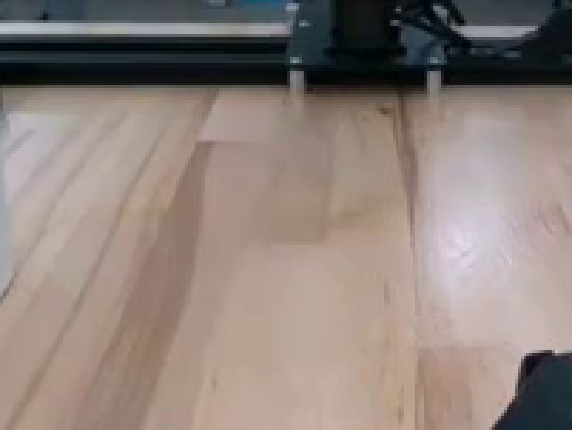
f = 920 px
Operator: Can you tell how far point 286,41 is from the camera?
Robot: 79.1 cm
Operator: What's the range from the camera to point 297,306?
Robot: 45.0 cm
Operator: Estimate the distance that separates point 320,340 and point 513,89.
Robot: 38.6 cm
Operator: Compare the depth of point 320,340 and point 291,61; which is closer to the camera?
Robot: point 320,340
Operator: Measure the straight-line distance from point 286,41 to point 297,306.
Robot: 38.8 cm
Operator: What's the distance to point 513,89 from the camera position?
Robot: 73.3 cm
